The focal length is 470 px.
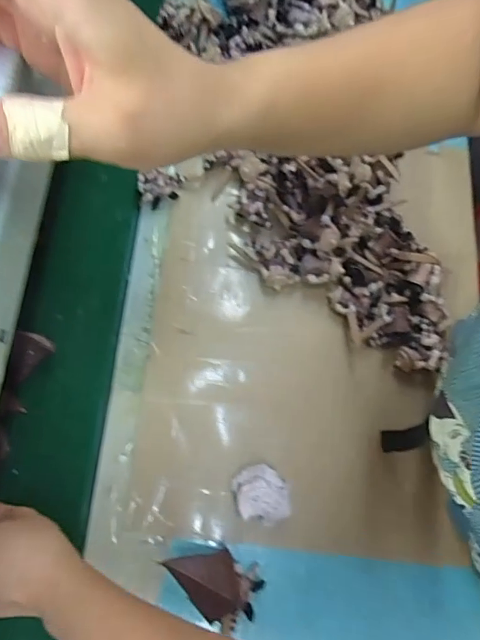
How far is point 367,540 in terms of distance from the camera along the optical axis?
493 mm

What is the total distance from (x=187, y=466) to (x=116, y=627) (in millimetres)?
213

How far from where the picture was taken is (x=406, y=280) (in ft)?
1.92

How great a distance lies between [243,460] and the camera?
20.35 inches

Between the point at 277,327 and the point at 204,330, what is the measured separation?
0.09 m

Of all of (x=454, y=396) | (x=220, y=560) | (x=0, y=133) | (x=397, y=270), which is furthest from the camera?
(x=397, y=270)

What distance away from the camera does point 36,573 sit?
0.32 metres

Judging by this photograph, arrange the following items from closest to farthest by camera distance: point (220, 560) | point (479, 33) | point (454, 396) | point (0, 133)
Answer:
point (0, 133) → point (479, 33) → point (454, 396) → point (220, 560)

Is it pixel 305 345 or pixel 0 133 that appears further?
pixel 305 345

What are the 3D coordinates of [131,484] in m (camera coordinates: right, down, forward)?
(-0.119, 0.180, 0.493)

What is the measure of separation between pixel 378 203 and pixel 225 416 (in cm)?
32.4

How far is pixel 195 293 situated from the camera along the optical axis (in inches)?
22.77

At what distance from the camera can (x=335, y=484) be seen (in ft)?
1.70

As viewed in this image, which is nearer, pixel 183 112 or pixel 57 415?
pixel 183 112

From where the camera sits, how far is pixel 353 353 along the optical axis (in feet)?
1.86

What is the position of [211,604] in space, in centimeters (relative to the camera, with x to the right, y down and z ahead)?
(-2.8, 26.3, 41.7)

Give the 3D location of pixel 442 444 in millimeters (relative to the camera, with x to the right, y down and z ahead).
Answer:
(160, 102, 382)

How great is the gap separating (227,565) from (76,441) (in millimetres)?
222

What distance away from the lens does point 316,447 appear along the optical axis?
53.1 cm

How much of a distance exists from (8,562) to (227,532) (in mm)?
226

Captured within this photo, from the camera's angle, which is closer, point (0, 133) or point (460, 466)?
point (0, 133)

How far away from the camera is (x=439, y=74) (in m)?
0.30

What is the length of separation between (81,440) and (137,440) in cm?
7.7
